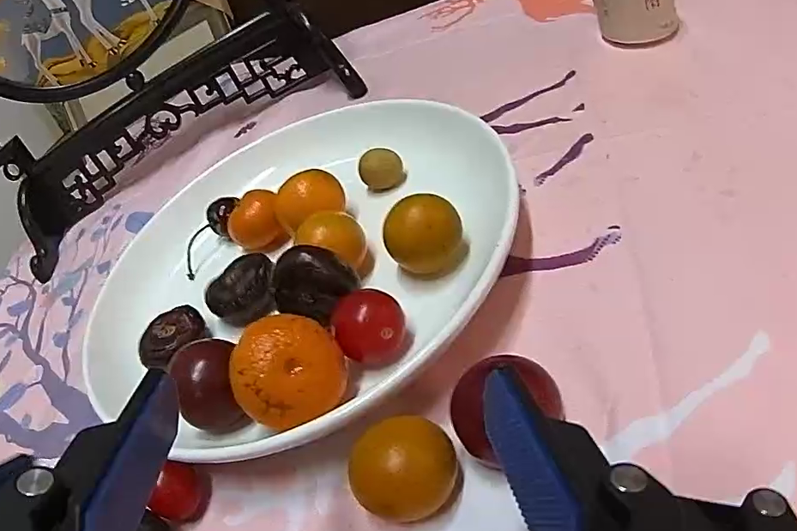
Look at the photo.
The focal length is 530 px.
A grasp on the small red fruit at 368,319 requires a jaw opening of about 28 mm.
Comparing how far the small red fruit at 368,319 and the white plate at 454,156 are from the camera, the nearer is the small red fruit.
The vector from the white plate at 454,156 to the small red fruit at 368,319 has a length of 123 mm.
